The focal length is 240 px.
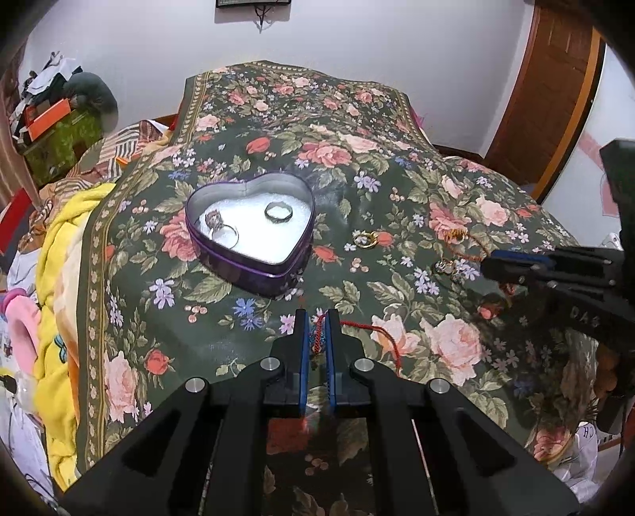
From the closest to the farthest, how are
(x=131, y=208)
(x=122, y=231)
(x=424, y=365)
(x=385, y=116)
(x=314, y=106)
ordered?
(x=424, y=365), (x=122, y=231), (x=131, y=208), (x=314, y=106), (x=385, y=116)

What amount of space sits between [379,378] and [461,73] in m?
2.107

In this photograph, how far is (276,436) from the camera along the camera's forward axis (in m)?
0.101

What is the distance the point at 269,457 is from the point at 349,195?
22.2cm

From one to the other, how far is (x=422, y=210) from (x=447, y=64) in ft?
5.922

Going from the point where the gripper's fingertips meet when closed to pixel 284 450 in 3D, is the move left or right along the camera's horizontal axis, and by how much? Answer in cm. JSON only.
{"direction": "left", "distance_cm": 1.8}

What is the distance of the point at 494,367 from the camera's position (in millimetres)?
137

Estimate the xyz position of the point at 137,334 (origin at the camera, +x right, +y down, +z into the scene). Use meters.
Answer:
(-0.128, 0.055, 0.131)

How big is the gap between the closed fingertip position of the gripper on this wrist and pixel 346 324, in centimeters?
3.5

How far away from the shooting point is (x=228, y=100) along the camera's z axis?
0.487 m

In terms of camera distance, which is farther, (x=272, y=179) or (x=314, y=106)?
(x=314, y=106)

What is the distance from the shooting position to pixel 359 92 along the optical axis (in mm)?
655

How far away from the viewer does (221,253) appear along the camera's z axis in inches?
5.76

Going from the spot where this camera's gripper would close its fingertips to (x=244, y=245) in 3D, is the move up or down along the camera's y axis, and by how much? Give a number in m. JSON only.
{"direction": "up", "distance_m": 0.042}

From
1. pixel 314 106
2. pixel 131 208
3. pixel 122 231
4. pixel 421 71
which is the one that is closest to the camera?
pixel 122 231

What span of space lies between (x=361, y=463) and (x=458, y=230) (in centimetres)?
24.3

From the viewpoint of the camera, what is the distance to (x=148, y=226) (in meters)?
0.175

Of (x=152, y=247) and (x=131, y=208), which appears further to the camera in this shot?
(x=131, y=208)

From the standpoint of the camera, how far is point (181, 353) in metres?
0.121

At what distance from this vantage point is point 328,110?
1.850ft

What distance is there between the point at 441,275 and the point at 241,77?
2.292 feet

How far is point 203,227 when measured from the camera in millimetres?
163

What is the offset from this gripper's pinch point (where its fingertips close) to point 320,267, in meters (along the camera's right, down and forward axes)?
(0.001, -0.026, 0.054)

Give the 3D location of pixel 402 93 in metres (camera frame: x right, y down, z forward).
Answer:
(0.313, -0.609, 0.731)

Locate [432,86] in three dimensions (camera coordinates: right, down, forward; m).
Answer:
(0.830, -1.232, 1.320)

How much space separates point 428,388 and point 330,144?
0.275 meters

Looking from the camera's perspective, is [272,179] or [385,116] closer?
[272,179]
